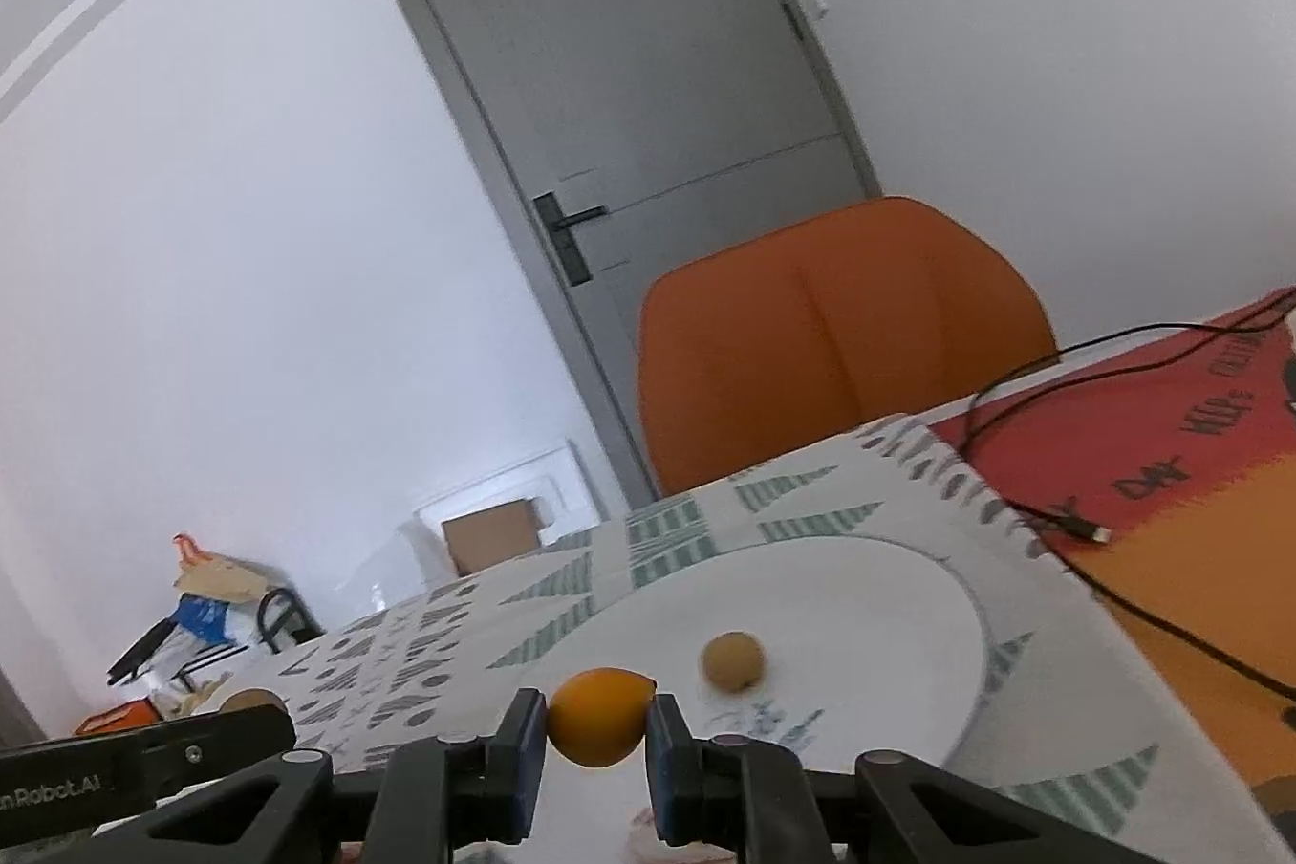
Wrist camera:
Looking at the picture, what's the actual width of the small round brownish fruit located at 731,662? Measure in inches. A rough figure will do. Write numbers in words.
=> one inch
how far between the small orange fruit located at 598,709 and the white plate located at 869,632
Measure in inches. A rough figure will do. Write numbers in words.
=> seven inches
